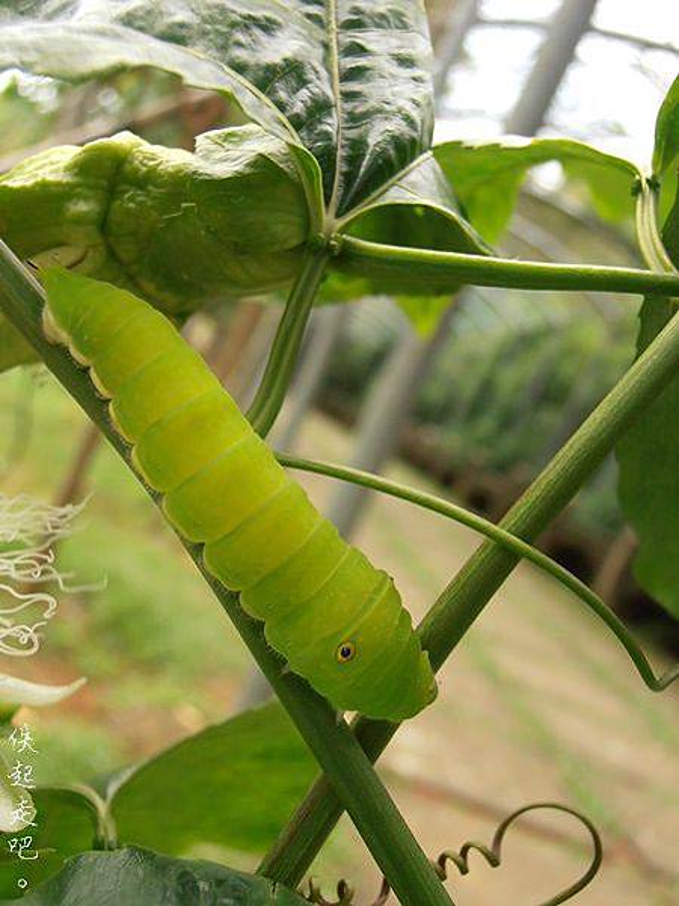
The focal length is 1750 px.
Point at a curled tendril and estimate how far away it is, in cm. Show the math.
Location: (495, 853)
Edges: (314, 902), (598, 838)
Span in pixels = sqrt((598 - 314)^2 + (902 - 838)^2) = 291 px
True span: about 2.5 cm
Distance from the camera = focal length * true span / span in pixels = 1750 * 2.5 / 291 = 15.0 cm
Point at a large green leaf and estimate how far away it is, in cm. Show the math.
Location: (510, 168)
Edges: (445, 174), (637, 177)
Span in pixels = sqrt((637 - 445)^2 + (177 - 174)^2) = 192 px
True span: about 2.1 cm
Distance from the camera = focal length * true span / span in pixels = 1750 * 2.1 / 192 = 19.1 cm
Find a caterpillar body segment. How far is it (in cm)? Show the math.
Location: (243, 505)
Edges: (53, 269), (409, 716)
Span in pixels = sqrt((409 - 53)^2 + (716 - 269)^2) = 571 px
True span: about 4.6 cm
Distance from the camera = focal length * true span / span in pixels = 1750 * 4.6 / 571 = 14.1 cm
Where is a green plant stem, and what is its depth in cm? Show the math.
Location: (287, 343)
Edges: (258, 434), (322, 248)
Span in pixels = sqrt((322 - 258)^2 + (434 - 248)^2) = 197 px
True span: about 1.6 cm
Distance from the camera = focal length * true span / span in pixels = 1750 * 1.6 / 197 = 14.2 cm
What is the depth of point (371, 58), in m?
0.154
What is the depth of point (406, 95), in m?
0.153
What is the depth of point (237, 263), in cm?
14.9
